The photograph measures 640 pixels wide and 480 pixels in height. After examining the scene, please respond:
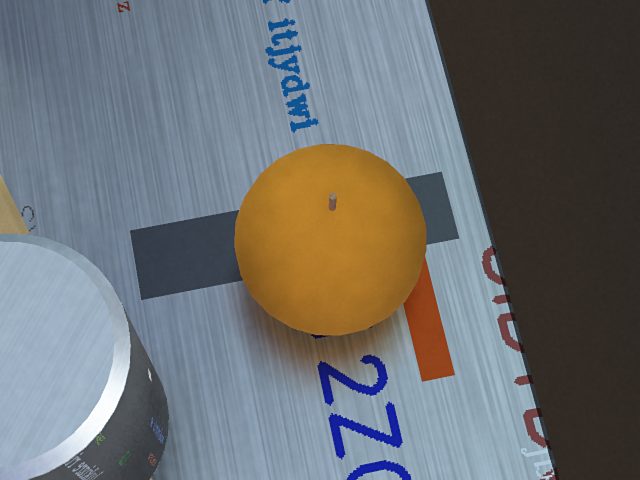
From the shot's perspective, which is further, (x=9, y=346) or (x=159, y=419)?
(x=159, y=419)

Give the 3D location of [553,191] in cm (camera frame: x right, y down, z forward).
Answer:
(17.3, -3.6, 87.9)

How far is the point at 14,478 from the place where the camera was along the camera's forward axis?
32.7cm

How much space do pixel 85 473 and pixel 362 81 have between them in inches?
8.30

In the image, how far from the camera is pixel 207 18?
500 mm

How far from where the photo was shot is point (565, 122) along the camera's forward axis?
818 millimetres

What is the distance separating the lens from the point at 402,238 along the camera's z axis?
40.8 cm

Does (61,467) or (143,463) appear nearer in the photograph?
(61,467)

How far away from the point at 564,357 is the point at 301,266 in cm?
57.8

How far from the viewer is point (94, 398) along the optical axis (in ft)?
1.089

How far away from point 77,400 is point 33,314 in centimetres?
2.9

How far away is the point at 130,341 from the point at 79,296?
0.020 meters

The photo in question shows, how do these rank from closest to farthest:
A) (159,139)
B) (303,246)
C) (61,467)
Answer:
1. (61,467)
2. (303,246)
3. (159,139)

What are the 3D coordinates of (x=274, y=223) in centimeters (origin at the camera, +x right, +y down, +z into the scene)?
(-1.6, -0.6, 40.5)

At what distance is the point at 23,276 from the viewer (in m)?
0.344

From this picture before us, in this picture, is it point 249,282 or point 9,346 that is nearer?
point 9,346

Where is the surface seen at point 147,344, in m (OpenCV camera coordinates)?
(-0.065, 0.040, 0.451)

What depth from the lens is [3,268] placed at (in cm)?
34.5

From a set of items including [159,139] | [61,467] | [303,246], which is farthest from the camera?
[159,139]

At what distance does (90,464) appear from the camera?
1.147 feet

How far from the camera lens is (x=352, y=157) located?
1.362 ft

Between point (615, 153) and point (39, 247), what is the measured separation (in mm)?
468

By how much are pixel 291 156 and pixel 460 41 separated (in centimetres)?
69.4
